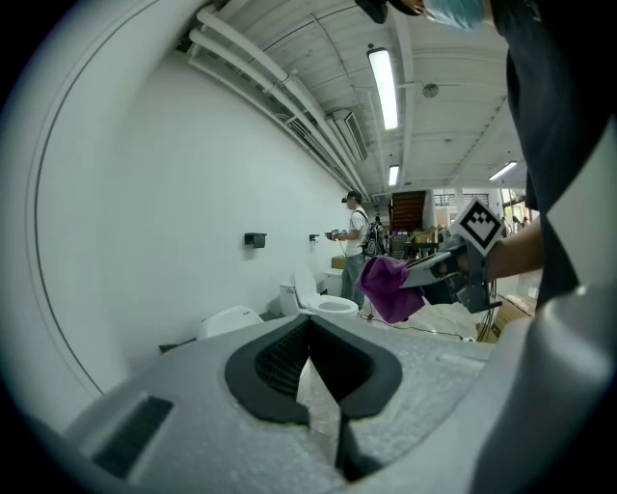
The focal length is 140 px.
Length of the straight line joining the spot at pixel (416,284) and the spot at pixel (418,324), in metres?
1.887
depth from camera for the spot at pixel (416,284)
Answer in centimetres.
18.6
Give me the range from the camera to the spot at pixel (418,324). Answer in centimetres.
137.8
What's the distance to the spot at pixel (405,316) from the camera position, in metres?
0.196
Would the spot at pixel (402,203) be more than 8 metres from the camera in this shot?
No.
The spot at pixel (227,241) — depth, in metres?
1.091
